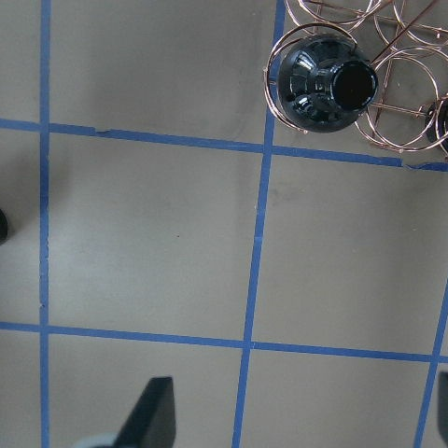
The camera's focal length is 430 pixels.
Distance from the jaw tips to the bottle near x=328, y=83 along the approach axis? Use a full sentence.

Along where the gripper points, the separation between its tips and the bottle near x=328, y=83 is 3.5 in.

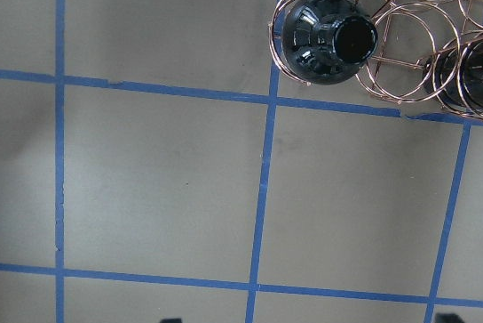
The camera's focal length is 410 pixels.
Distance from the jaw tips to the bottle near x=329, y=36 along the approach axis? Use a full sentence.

Along where the gripper points, the separation between its tips and the bottle near x=329, y=36 is 3.5 in.

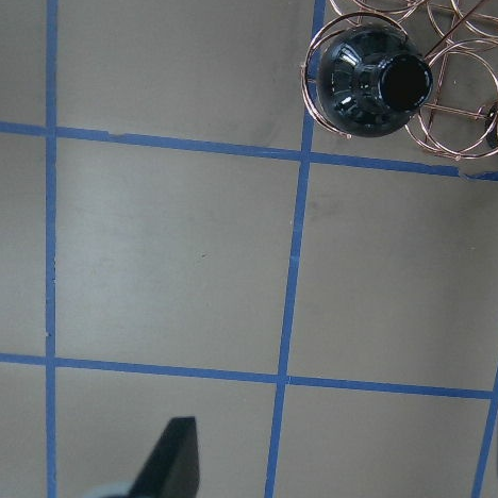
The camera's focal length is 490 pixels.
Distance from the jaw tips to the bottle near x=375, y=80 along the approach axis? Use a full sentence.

Along where the gripper points, the separation between its tips and the bottle near x=375, y=80 is 3.5 in.

